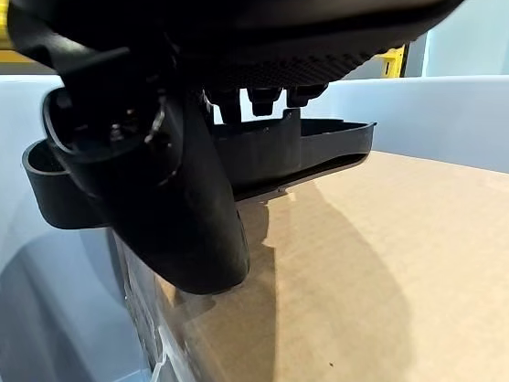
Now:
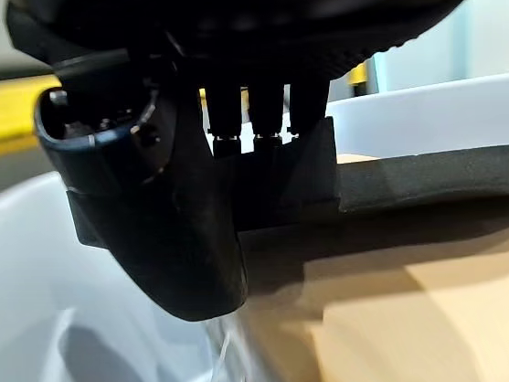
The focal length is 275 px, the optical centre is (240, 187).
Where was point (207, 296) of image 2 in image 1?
on the gripper
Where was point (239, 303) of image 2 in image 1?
on the gripper
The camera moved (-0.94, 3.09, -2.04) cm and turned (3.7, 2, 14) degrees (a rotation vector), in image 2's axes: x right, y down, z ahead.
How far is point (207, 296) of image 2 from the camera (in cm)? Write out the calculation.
In image 1: it moves with the camera, so can't triangulate
Depth ≈ 8.2 cm
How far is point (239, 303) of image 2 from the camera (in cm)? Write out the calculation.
In image 1: it moves with the camera, so can't triangulate
Depth ≈ 9.3 cm
